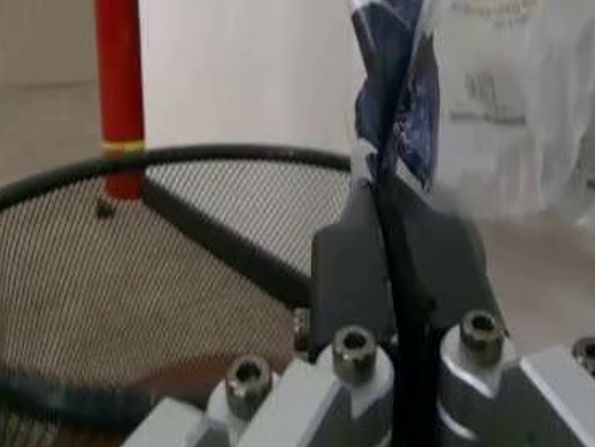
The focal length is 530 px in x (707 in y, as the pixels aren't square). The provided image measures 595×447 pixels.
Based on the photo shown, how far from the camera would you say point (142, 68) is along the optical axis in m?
1.068

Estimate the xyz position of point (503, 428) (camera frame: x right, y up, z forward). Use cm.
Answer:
(3.4, -2.5, 8.4)

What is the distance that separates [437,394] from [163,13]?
921 mm

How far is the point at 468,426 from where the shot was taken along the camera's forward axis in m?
0.089

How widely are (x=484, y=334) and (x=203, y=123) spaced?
82.3 centimetres

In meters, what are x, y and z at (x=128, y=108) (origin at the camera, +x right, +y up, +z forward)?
(-0.346, 0.176, 1.081)

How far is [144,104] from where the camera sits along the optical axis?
1091 mm

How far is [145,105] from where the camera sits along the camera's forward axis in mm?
1033

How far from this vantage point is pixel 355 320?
101 mm

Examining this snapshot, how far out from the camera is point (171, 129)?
0.966 meters

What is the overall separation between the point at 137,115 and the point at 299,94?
522mm

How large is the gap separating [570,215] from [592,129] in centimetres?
4.7

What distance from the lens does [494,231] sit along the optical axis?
0.470 metres

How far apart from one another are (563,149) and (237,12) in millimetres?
521

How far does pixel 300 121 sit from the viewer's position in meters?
0.690

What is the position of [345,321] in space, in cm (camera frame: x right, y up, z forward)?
(0.9, -1.4, 10.1)

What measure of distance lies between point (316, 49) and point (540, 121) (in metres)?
0.331

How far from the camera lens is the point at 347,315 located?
0.102 m
